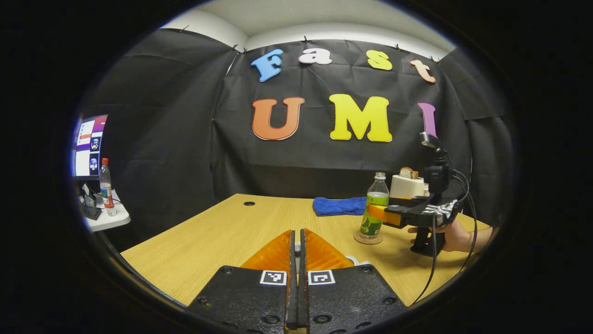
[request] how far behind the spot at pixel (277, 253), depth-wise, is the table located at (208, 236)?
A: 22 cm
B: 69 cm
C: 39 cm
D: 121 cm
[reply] A: 22 cm
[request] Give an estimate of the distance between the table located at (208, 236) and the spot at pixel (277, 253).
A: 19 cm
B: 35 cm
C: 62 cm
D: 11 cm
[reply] B: 35 cm
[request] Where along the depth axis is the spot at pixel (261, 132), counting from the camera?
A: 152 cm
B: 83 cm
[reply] B: 83 cm
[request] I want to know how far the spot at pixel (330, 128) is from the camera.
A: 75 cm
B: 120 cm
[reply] A: 75 cm
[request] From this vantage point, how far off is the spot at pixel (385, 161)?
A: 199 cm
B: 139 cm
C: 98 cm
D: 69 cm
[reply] D: 69 cm
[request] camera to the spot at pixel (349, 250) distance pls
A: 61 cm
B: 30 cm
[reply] B: 30 cm
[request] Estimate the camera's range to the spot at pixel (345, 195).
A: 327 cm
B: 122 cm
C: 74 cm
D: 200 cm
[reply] C: 74 cm
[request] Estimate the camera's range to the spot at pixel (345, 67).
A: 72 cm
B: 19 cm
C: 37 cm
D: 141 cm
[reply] A: 72 cm
